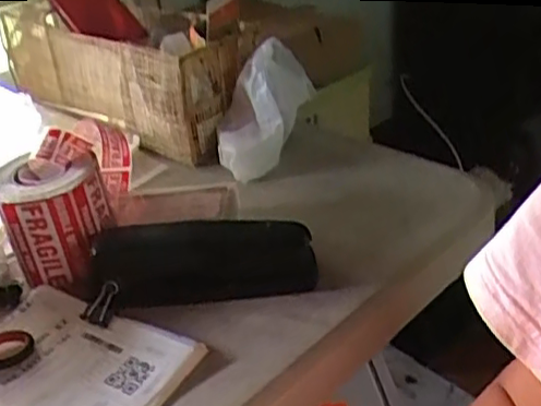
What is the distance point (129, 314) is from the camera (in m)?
0.475

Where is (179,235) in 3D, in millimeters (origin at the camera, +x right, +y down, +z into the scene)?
(-65, 23, 483)

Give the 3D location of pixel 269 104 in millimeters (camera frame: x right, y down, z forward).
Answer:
(0, -91, 630)

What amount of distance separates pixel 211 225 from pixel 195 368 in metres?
0.111

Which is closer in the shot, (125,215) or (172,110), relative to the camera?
(125,215)

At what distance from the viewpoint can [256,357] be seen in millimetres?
427

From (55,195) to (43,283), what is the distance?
0.075m

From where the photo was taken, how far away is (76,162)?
0.513m

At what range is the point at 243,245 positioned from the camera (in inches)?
18.91

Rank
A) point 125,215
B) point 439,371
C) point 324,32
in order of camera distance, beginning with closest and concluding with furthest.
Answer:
point 125,215, point 324,32, point 439,371

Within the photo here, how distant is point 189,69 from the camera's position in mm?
640

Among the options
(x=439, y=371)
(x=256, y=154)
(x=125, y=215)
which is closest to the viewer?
(x=125, y=215)

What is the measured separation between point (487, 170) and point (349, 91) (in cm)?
53.7

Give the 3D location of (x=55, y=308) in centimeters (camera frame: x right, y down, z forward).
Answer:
(-15.5, 7.6, 49.1)

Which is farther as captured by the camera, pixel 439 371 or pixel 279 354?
pixel 439 371

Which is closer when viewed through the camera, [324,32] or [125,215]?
[125,215]

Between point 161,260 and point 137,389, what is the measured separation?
95 mm

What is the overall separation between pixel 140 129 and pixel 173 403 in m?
0.400

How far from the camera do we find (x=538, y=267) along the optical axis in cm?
31.0

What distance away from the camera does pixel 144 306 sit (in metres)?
0.481

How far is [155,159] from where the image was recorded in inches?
26.97

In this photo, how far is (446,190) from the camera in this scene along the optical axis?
592 millimetres

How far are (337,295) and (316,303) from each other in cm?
1.5
